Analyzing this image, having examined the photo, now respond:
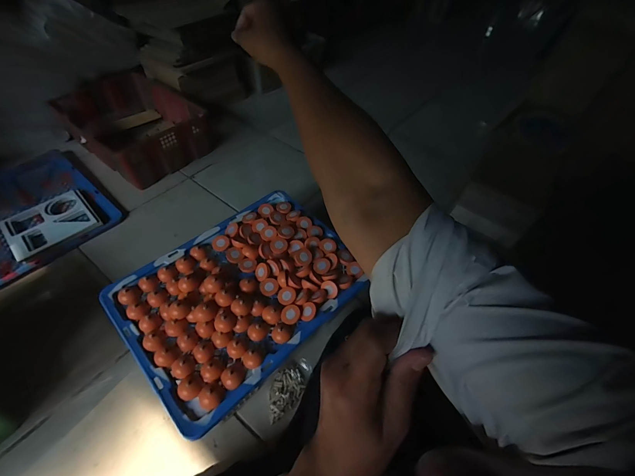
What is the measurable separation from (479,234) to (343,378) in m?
1.00

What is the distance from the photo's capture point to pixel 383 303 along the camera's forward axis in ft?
0.73

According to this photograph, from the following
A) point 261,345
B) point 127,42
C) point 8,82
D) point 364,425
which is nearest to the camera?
point 364,425

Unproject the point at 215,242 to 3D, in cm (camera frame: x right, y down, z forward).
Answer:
(-23.8, 1.1, 69.9)

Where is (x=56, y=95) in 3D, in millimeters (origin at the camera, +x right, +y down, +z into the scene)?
(-982, -538, 1129)

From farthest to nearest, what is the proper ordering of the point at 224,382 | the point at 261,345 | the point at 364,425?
the point at 261,345 → the point at 224,382 → the point at 364,425

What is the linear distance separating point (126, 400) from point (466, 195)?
107.4cm

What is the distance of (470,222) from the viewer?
3.325ft

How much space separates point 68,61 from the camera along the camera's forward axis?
111.6cm

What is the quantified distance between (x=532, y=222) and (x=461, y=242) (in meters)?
0.82

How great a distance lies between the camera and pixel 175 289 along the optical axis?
622 millimetres

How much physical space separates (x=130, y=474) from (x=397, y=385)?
26.20 inches

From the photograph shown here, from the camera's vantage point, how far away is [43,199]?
38.70 inches

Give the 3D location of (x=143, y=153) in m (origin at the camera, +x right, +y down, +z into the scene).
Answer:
(-0.565, -0.274, 0.975)

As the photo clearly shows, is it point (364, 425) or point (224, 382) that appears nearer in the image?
point (364, 425)

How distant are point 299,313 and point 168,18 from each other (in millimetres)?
1410

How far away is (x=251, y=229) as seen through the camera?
28.71 inches

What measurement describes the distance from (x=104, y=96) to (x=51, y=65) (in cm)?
17.1

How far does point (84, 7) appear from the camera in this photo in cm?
106.4

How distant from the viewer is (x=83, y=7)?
106.4 cm

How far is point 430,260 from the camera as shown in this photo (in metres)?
0.20

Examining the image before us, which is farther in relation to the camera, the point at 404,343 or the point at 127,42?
the point at 127,42
